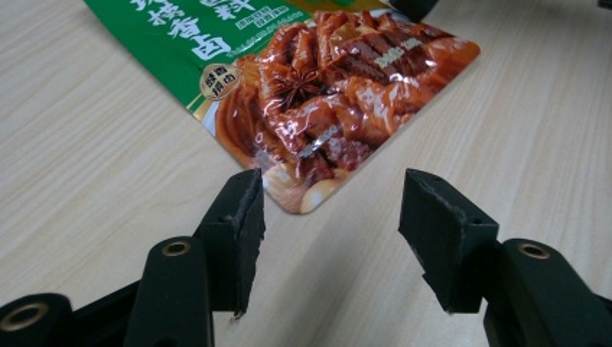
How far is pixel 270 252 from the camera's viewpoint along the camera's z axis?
0.139 m

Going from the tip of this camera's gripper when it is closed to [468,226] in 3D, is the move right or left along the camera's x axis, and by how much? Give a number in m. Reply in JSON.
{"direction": "right", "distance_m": 0.027}

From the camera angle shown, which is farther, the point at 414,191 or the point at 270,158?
the point at 270,158

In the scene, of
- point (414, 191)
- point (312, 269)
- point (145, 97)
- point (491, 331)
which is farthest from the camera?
point (145, 97)

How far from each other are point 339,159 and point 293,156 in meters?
0.024

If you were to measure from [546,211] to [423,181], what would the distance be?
102mm

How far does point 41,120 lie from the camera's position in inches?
6.99

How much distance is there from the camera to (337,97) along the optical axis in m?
0.175

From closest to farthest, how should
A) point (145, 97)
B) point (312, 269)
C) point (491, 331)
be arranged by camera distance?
point (491, 331), point (312, 269), point (145, 97)

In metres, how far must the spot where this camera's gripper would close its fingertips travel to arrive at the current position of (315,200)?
0.039

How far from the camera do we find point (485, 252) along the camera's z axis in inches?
2.79

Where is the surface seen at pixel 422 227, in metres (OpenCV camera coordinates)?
(0.033, 0.015, 0.088)

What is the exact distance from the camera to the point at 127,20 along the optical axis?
0.210m

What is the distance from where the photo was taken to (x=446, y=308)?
7.7cm

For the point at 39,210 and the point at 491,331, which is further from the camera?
the point at 39,210

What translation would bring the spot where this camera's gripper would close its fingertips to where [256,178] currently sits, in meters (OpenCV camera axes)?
(-0.025, -0.006, -0.020)

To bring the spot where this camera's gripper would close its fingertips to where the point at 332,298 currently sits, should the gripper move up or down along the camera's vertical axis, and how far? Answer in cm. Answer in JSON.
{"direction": "down", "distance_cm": 4.4}

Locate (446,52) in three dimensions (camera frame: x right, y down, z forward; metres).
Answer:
(0.089, -0.077, 0.198)

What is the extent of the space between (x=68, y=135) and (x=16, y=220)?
0.051m

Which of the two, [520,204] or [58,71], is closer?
[520,204]

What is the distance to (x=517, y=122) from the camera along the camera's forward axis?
0.581ft

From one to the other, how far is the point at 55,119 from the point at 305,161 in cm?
14.7

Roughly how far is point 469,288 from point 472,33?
0.674 feet

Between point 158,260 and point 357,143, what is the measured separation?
0.120 m

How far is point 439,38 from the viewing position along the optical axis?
20.4cm

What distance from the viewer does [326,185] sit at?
15.4 cm

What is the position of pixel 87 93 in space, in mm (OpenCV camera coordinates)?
(-133, -49, 188)
